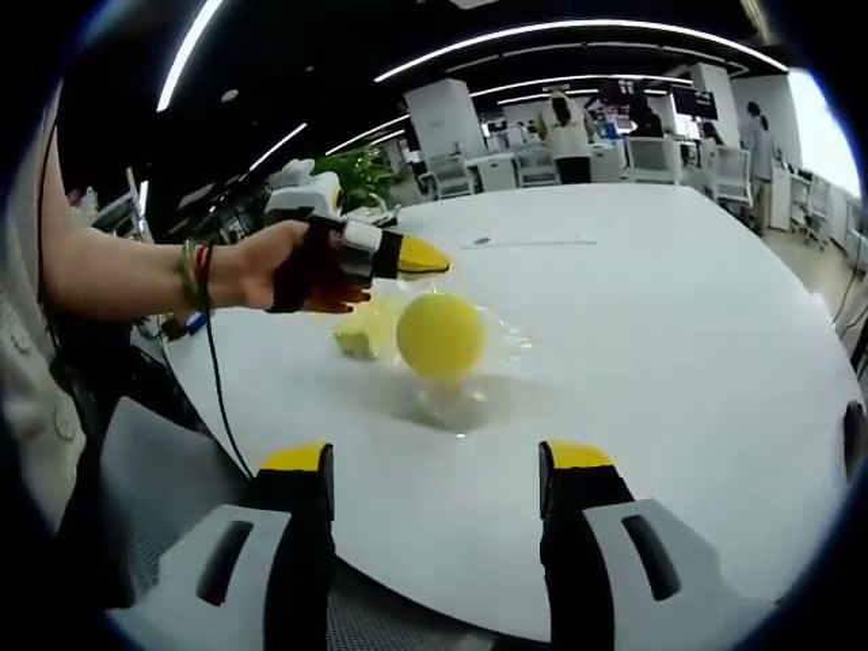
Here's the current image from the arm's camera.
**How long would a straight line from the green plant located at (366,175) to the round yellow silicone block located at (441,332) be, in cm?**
approximately 70.9 cm

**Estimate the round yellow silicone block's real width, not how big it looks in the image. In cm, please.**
approximately 7.8 cm

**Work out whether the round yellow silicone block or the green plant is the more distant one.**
the green plant

